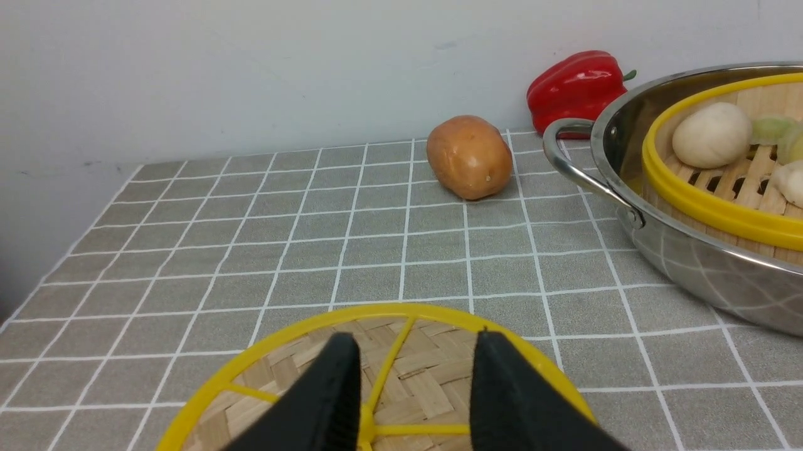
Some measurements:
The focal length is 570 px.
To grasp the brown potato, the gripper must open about 0.060m.
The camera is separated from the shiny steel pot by 0.292m.
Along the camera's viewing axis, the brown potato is 0.431m out.
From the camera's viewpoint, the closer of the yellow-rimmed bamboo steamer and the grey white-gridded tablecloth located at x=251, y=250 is the yellow-rimmed bamboo steamer.
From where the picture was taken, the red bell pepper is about 0.485m away.
